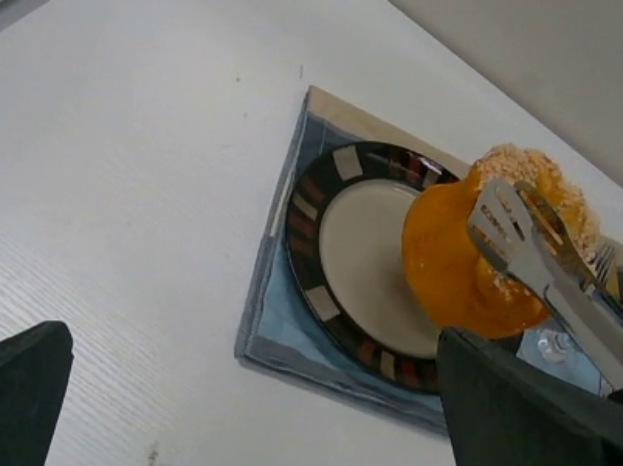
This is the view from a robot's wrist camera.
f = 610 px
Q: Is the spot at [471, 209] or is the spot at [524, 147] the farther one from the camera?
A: spot at [524, 147]
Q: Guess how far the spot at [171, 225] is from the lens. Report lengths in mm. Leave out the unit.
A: 428
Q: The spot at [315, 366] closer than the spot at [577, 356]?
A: Yes
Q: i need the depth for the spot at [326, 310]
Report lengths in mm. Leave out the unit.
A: 425
